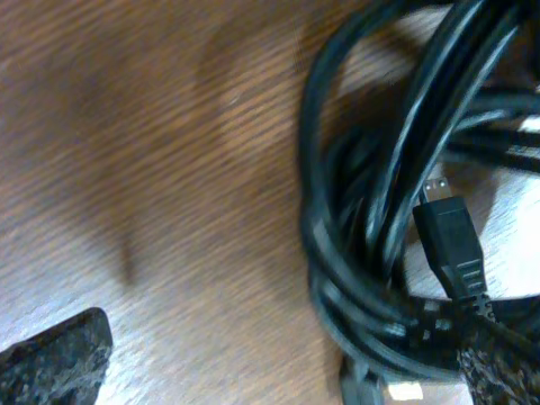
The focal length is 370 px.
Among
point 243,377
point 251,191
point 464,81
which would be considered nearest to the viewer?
point 464,81

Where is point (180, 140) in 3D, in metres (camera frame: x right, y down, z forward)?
(-0.024, -0.017, 0.102)

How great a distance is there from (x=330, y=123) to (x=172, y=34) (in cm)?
4.8

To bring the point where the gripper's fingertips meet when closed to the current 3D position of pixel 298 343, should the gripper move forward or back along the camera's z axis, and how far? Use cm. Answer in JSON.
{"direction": "forward", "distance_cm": 3.7}

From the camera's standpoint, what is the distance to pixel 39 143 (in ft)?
0.314

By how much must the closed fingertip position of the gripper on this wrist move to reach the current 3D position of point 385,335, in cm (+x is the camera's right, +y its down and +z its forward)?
(2.8, 0.5, 0.9)

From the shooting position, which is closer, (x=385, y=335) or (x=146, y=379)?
(x=385, y=335)

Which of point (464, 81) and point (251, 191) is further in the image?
point (251, 191)

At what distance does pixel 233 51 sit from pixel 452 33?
0.056 meters

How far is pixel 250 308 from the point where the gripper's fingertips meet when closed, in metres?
0.031

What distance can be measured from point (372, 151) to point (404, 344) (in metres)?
0.057

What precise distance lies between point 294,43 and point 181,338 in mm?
98

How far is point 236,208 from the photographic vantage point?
11.1cm

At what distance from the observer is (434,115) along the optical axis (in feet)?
0.308

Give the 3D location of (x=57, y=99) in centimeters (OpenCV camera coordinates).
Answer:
(-5.2, -2.5, 9.3)

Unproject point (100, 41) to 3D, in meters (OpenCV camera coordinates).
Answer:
(-0.041, -0.039, 0.091)

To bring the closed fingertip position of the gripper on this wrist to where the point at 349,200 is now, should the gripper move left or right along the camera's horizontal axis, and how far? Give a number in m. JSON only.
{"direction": "right", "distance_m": 0.018}

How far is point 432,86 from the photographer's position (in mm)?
93

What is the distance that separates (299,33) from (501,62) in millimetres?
65

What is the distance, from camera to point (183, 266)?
11.4 centimetres

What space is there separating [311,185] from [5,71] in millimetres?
79

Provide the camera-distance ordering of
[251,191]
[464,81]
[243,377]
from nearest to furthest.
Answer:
[464,81] < [251,191] < [243,377]

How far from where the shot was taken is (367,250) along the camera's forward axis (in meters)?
0.102

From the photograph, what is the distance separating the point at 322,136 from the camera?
0.350 ft

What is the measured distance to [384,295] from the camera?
9.9cm

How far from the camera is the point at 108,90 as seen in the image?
0.310 feet
